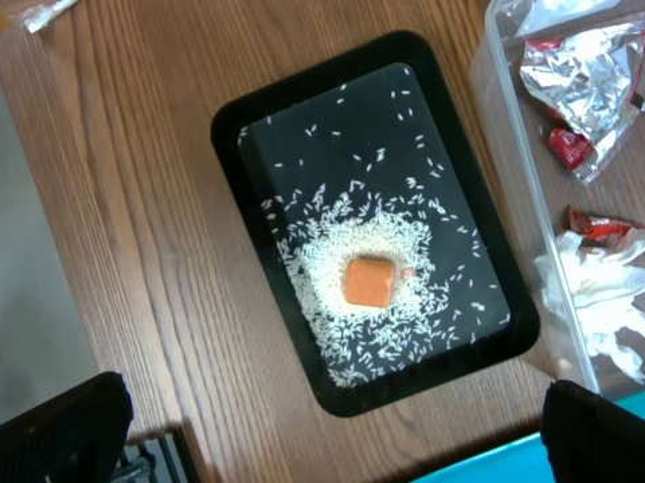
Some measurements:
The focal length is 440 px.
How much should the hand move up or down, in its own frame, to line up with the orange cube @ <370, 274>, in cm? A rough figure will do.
11 centimetres down.

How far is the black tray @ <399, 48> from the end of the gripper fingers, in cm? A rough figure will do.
Roughly 34 centimetres.

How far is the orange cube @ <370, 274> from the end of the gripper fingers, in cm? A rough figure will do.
Roughly 26 centimetres.

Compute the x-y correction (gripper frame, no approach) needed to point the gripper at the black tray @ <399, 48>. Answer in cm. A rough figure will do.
5 centimetres right; 6 centimetres up.

